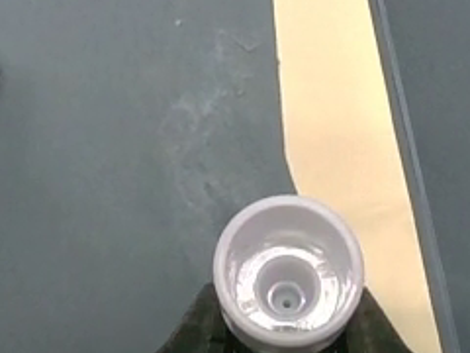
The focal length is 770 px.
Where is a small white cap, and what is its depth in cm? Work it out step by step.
Location: (286, 255)
Opposite edges: (214, 277), (363, 277)
Apparent size = 363 - 214 = 149 px
Actual size ~ 1.9 cm
Distance = focal length * actual size / apparent size = 770 * 1.9 / 149 = 9.8 cm
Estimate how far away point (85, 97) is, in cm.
18.1
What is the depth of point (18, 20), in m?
0.185
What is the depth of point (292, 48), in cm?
17.6
